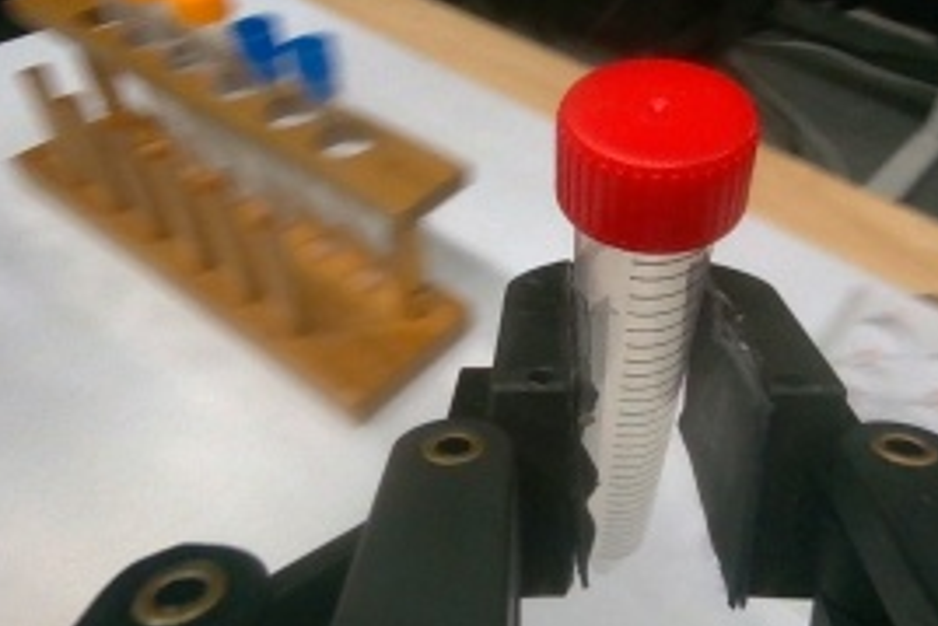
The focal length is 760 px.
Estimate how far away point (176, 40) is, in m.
0.30
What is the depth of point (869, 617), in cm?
7.0
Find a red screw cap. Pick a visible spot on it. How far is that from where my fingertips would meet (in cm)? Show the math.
Where the fingertips would meet: pixel (618, 333), depth ≈ 11.2 cm
Red screw cap: pixel (656, 141), depth ≈ 6.5 cm
Ahead = object depth - fingertip depth = 6.5 - 11.2 = -4.7 cm
Right of the fingertips ≈ 0.0 cm
Down from the fingertips ≈ -1.9 cm
Total distance = √(ahead² + right² + down²) = √((-4.7)² + 0.0² + (-1.9)²) = 5.1 cm
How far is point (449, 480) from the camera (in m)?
0.07
